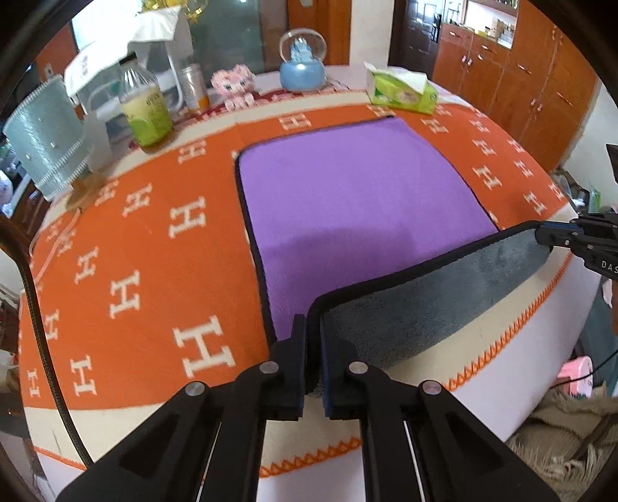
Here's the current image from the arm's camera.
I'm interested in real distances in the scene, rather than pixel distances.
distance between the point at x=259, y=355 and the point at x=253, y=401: 122 millimetres
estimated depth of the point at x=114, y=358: 165 millimetres
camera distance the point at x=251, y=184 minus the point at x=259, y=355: 85 millimetres
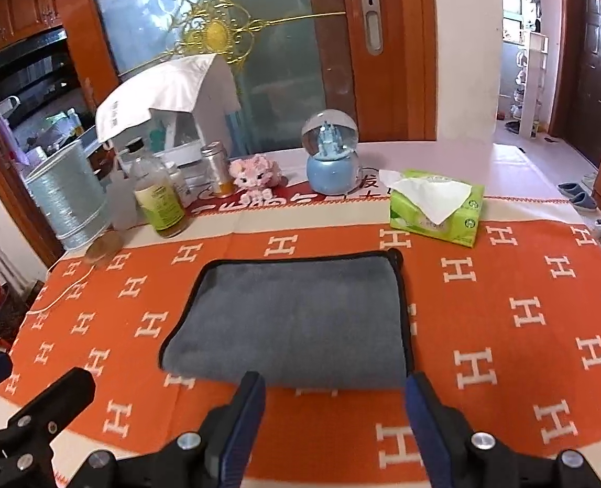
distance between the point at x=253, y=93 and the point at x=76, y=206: 499 millimetres
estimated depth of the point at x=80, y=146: 489 millimetres
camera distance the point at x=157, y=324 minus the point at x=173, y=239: -154 millimetres
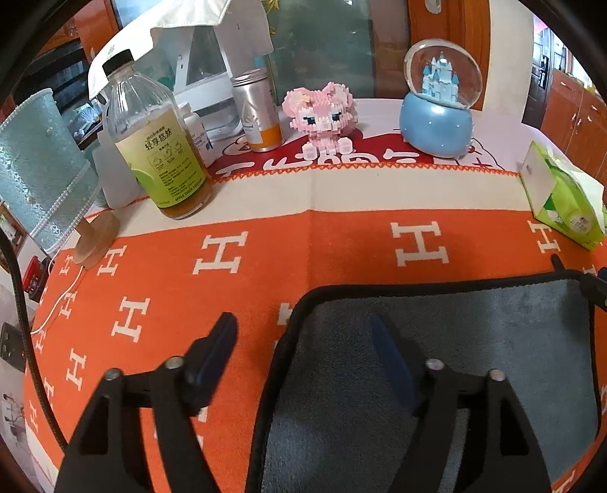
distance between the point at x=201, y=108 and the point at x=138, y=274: 256 millimetres
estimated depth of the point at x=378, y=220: 195 millimetres
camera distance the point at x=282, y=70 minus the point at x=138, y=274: 192 millimetres
